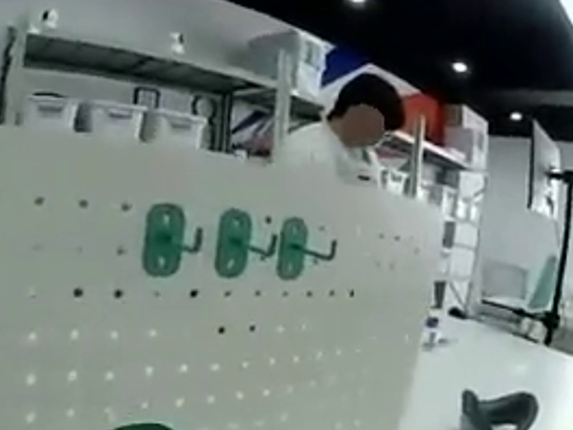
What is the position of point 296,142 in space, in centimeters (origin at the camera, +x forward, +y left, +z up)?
(168.3, -4.3, 26.5)

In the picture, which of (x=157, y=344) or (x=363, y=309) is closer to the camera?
(x=157, y=344)

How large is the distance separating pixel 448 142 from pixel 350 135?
3.452m

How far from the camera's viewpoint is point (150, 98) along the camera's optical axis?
2776 millimetres

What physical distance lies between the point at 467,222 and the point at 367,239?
4.478 meters

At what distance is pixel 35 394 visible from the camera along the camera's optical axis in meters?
0.223

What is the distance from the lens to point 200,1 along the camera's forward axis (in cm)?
302.1

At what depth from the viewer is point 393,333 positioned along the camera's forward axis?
0.443m

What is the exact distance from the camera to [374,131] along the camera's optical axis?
5.421 ft

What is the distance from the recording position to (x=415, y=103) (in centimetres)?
442.4

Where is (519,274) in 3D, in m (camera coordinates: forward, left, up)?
(3.819, -2.188, -0.434)

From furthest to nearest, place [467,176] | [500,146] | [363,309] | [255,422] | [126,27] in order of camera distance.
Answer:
1. [500,146]
2. [467,176]
3. [126,27]
4. [363,309]
5. [255,422]

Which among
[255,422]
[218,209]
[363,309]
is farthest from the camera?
[363,309]

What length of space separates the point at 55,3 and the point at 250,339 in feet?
9.036

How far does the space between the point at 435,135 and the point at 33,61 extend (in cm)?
382.2

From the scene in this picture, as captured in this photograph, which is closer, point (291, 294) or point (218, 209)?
point (218, 209)

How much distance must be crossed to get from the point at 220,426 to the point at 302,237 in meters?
0.153

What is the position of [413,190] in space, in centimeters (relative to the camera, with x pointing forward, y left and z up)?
(359.6, -102.9, 21.8)

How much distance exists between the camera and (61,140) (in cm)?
22.4

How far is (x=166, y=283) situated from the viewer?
273mm

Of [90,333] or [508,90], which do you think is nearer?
[90,333]

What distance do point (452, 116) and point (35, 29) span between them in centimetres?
420.9

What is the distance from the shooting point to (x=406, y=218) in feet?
1.419
